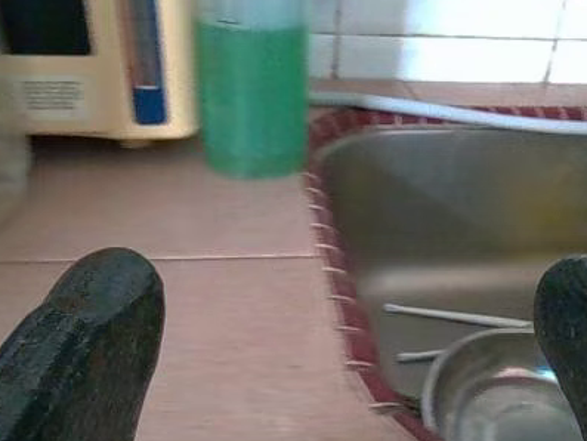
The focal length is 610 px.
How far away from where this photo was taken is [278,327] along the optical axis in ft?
0.759

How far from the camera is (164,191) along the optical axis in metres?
0.322

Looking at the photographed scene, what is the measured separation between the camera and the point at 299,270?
0.266 metres

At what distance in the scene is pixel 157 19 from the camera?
0.297 meters

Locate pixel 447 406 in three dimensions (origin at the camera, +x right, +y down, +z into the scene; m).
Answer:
(0.106, 0.128, 0.399)

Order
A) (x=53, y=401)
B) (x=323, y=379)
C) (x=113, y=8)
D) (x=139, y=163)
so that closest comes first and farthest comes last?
(x=53, y=401)
(x=323, y=379)
(x=113, y=8)
(x=139, y=163)

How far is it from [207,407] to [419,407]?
0.251 meters

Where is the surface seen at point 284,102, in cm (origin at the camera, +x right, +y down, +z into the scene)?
(-0.5, -6.3, 32.3)

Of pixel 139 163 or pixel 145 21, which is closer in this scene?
pixel 145 21

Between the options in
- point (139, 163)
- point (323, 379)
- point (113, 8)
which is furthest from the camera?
point (139, 163)

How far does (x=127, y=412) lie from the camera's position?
8.6 cm

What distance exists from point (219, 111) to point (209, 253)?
87mm

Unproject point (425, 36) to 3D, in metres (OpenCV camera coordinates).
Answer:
(0.110, -0.153, 0.498)

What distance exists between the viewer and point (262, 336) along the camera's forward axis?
22.7 centimetres

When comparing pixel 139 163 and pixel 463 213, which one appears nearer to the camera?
pixel 139 163

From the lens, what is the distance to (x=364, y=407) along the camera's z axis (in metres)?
0.196

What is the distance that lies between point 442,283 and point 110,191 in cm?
29.5

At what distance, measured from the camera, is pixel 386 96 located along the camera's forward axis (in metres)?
0.477

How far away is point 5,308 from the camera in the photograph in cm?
23.7

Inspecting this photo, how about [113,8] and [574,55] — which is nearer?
[113,8]

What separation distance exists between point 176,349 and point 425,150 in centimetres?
28.8

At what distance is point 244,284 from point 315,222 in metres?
0.062

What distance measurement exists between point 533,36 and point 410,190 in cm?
18.1
